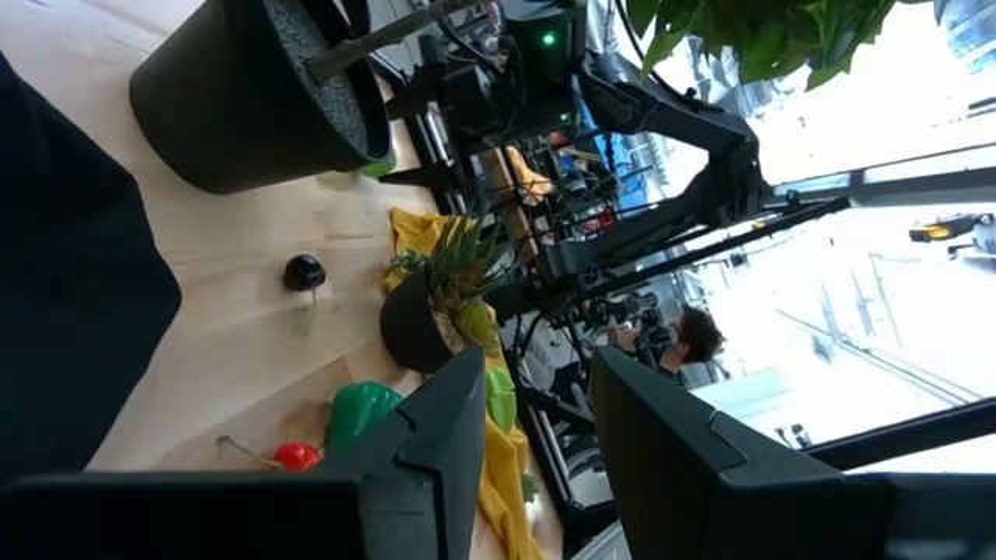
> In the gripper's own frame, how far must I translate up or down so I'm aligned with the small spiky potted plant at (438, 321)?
The gripper should go 11.6 cm down.
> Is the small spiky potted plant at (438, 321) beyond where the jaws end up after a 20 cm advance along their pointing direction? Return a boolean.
true
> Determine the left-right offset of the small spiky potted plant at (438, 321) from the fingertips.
Something like 6.3 cm left.
